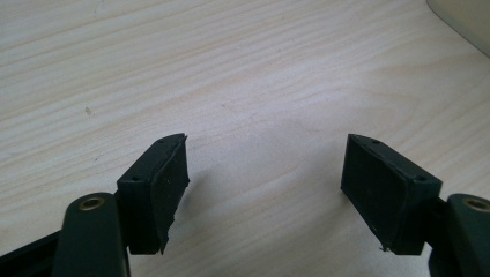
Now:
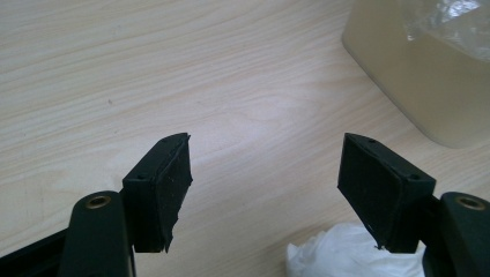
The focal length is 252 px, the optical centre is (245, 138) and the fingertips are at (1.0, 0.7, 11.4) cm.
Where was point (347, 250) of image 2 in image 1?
out of view
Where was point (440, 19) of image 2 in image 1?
out of view
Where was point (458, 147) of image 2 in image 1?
out of view
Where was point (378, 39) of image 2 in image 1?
out of view
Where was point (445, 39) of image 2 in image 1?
out of view
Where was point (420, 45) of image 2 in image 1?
out of view
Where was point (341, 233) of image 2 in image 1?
out of view
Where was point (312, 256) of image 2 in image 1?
out of view
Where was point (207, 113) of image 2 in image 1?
[238, 122]
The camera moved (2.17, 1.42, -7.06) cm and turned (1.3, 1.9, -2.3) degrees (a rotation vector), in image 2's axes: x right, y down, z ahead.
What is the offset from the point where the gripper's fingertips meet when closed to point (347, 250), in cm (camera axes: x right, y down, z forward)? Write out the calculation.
In image 1: out of view, so can't triangulate
Depth ≈ 13.3 cm
Right of the camera = (x - centre x) · depth / focal length = (347 - 245) · 13.3 / 252 = 5.4 cm
Down from the camera = (y - centre y) · depth / focal length = (250 - 138) · 13.3 / 252 = 5.9 cm
Offset = (right, down, depth) - fingertips = (5.4, 5.9, 13.3) - (1.0, 0.7, 11.4) = (4.4, 5.2, 1.9) cm
Is that point where the fingertips would close? no
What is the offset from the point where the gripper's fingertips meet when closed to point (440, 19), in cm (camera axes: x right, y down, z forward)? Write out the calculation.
In image 1: out of view, so can't triangulate
Depth ≈ 12.2 cm
Right of the camera ≈ 9.6 cm
Down from the camera ≈ -5.9 cm
Offset = (right, down, depth) - fingertips = (9.6, -5.9, 12.2) - (1.0, 0.7, 11.4) = (8.6, -6.6, 0.8) cm
Is that point where the fingertips would close? no
